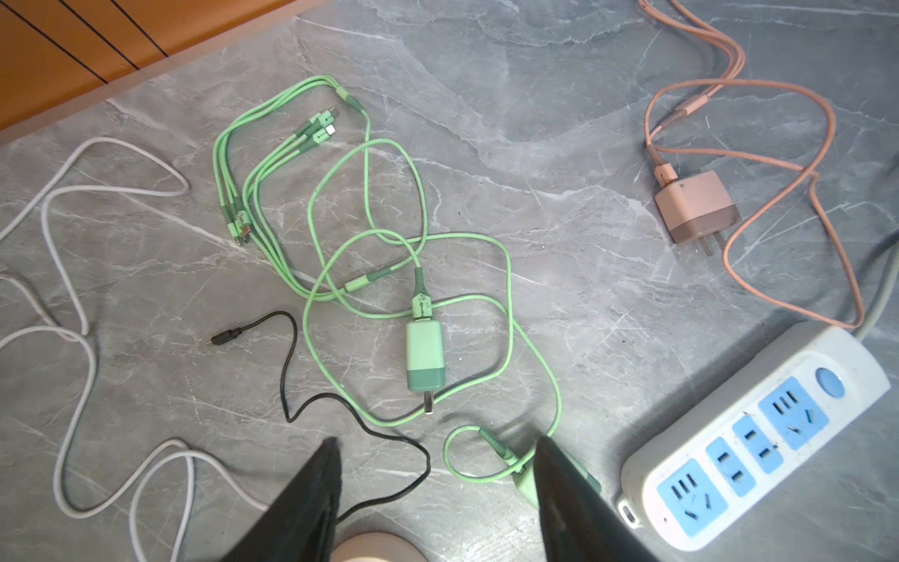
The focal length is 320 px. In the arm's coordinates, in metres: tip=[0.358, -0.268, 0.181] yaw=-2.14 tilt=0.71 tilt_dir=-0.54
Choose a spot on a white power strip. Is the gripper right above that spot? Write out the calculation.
White power strip: at (694, 478)
Going straight down, the gripper lands at: (447, 394)
Error right in the picture ≈ 0.166 m
Error up in the picture ≈ -0.047 m
Picture right, in the arm's axes = (cos(yaw), sin(yaw)) = (cos(-2.14), sin(-2.14)) = (-0.539, -0.842)
Picture up, in the arm's axes = (-sin(yaw), cos(yaw)) = (0.842, -0.539)
Move = error right · picture right + error up · picture up = 0.166 · (-0.539, -0.842) + (-0.047) · (0.842, -0.539) = (-0.129, -0.114) m
Target = tip + move = (0.358, -0.268) + (-0.129, -0.114) = (0.229, -0.382) m
Length of the move = √((-0.129)² + (-0.114)²) = 0.172 m
Lined up (within 0.02 m)? 0.172 ≥ 0.02, so no
